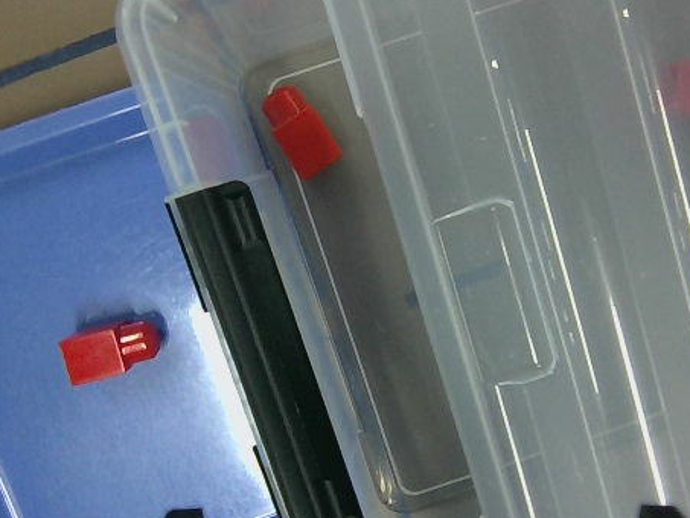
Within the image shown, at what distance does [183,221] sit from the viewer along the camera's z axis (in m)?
0.316

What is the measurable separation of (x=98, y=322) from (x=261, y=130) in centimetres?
17.4

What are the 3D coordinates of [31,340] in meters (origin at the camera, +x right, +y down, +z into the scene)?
(-0.217, 0.056, 0.496)

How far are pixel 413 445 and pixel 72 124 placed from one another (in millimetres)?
315

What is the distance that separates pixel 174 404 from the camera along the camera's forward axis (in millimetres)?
502

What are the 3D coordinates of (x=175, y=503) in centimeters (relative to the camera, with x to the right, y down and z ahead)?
(-12.1, 17.5, 51.0)

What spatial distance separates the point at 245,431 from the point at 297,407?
0.191m

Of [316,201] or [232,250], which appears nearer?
[232,250]

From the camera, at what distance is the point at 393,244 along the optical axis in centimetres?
48.5

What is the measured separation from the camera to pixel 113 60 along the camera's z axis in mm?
475

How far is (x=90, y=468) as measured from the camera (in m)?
0.506

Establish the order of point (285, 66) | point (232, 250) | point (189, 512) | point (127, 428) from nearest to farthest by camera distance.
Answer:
point (189, 512) < point (232, 250) < point (285, 66) < point (127, 428)

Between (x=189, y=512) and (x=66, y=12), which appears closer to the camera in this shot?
(x=189, y=512)

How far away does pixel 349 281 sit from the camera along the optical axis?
488 mm

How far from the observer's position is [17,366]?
19.60 inches

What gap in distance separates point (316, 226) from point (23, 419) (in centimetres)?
24.6

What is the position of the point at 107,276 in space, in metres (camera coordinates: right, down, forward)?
(-0.163, 0.012, 0.491)

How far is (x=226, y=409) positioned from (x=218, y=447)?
0.093ft

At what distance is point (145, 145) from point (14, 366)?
0.179 metres

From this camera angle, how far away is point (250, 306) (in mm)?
319

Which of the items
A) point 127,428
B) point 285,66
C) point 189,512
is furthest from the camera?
point 127,428

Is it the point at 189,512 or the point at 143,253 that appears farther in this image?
the point at 143,253

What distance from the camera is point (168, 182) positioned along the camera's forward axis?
0.322 m
